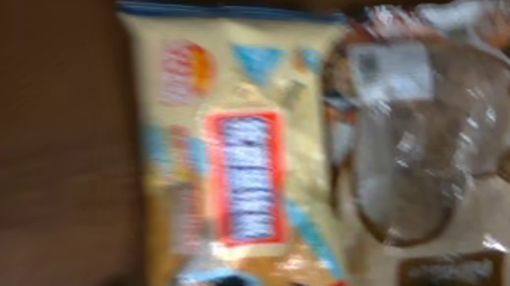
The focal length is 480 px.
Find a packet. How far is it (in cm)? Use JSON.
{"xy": [249, 277], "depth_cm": 29.1}
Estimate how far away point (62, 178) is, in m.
0.312
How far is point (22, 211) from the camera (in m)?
0.309
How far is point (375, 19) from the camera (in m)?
0.326
